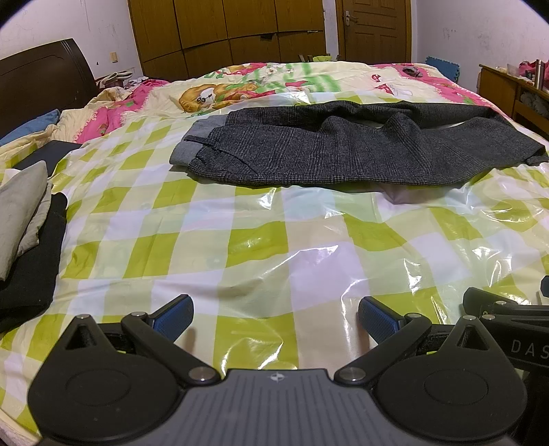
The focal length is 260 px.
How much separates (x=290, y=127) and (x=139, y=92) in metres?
0.969

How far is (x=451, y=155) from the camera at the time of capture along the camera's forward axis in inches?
12.69

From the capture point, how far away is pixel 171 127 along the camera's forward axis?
0.463 meters

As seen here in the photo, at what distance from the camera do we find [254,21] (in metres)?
1.511

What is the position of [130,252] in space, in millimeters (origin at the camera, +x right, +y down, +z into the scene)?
(-155, 15, 238)

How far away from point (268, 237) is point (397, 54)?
9.775 feet

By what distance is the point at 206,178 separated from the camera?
322mm

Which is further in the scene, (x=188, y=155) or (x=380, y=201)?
(x=188, y=155)

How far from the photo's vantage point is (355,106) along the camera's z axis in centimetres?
39.7

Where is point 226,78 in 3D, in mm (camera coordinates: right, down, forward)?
(-205, -644, 865)

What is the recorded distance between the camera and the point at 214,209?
27.7 centimetres

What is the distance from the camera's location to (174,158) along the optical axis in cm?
33.7

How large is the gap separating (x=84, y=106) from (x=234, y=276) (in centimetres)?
139.3

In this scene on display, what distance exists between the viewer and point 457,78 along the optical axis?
1.492m

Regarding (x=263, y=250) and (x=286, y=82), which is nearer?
(x=263, y=250)

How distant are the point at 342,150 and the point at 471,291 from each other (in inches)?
9.62

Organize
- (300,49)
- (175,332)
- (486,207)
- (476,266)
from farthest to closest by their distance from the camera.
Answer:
1. (300,49)
2. (486,207)
3. (476,266)
4. (175,332)
